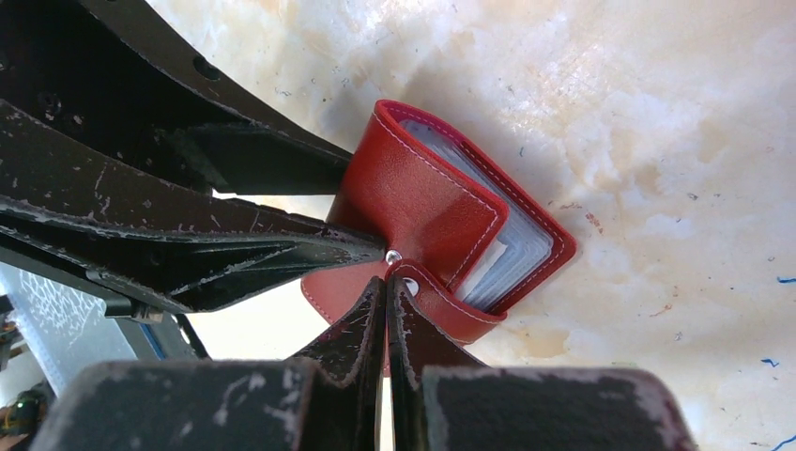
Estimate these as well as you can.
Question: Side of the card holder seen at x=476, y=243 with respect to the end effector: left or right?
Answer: Relative to the end effector, the card holder seen at x=476, y=243 falls on the right.

